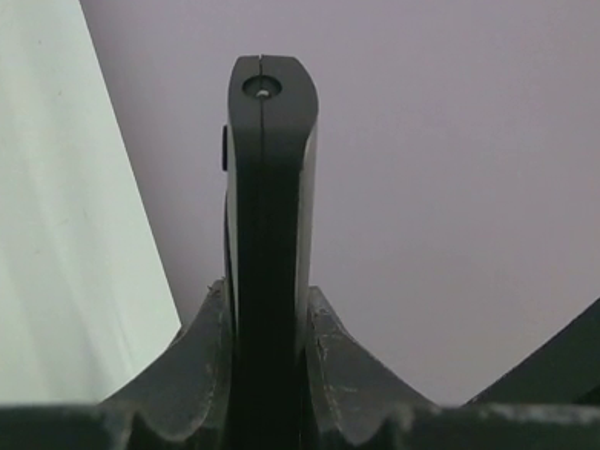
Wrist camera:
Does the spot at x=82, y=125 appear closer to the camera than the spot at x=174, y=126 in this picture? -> yep
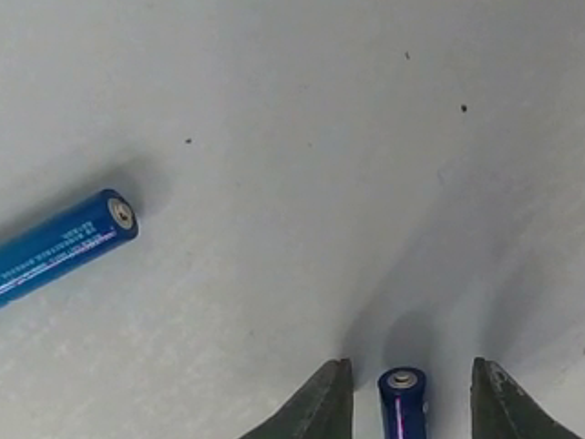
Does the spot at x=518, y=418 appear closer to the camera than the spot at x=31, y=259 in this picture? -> yep
